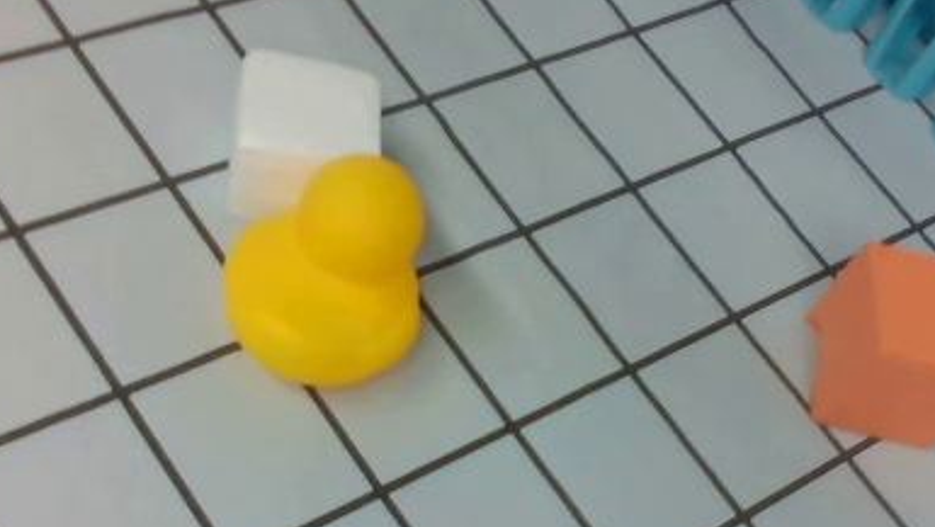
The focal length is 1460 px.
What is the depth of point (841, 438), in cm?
38.4
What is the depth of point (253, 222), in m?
0.36
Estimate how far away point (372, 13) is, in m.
0.42
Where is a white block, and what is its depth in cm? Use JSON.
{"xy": [309, 112], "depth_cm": 35.4}
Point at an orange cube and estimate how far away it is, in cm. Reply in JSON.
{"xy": [902, 324], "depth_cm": 36.5}
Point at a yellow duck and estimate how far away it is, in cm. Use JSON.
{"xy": [319, 275], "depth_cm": 33.4}
